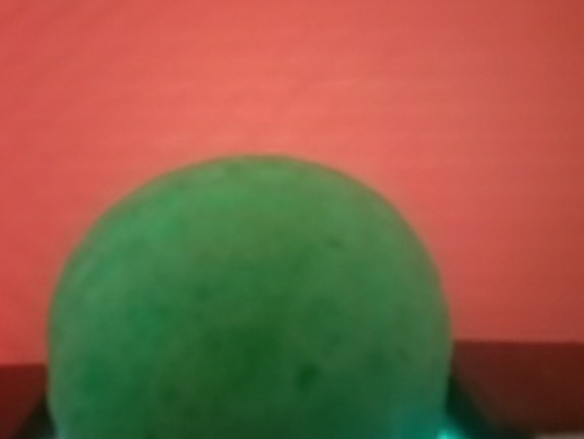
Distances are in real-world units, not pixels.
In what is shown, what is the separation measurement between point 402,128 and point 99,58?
7.4cm

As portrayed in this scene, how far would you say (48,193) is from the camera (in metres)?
0.159

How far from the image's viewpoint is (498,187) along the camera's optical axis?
159mm

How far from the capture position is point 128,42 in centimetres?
15.8

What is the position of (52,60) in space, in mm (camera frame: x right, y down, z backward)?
(-58, -39, -158)

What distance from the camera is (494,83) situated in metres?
0.158

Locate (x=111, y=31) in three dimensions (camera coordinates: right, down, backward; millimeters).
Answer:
(-43, -45, -158)

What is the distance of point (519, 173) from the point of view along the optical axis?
0.520 feet

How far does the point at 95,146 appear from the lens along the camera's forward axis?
0.520 feet

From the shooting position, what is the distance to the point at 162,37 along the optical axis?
158 millimetres

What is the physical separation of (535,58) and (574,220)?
0.038 metres

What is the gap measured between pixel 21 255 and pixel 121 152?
0.115ft

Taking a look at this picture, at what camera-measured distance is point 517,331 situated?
158 millimetres

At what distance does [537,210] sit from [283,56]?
68mm

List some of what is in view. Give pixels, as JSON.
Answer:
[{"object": "green ball", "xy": [246, 384]}]
